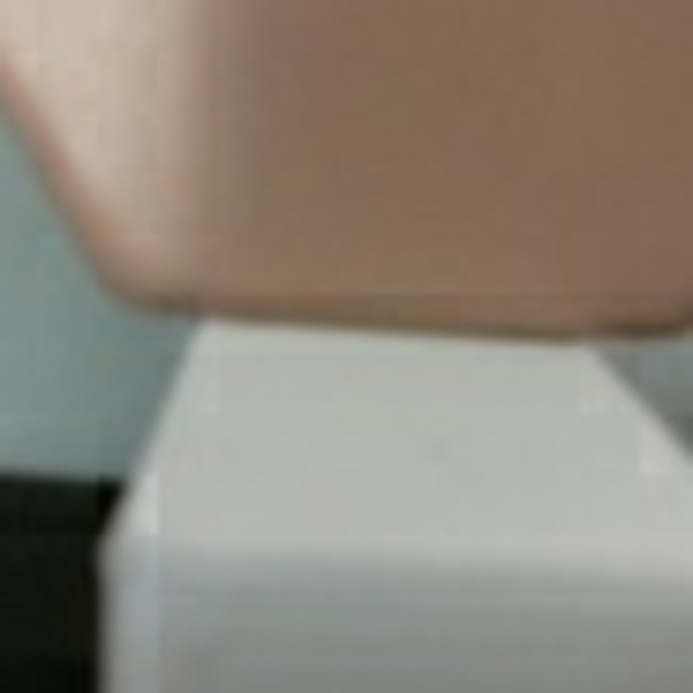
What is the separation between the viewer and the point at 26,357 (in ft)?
0.99

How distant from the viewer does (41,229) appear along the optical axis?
0.29m

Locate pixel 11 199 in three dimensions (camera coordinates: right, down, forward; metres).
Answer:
(-0.084, -0.036, 0.289)

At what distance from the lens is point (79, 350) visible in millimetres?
303

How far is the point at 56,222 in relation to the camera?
29.2cm

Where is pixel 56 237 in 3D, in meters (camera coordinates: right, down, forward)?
(-0.074, -0.028, 0.293)

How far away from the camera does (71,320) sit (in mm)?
300

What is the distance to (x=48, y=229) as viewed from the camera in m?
0.29

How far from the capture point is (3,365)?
301mm

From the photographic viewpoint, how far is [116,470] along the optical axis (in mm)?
314

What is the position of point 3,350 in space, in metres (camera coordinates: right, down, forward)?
(-0.089, 0.001, 0.300)

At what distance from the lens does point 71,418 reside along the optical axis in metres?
0.31
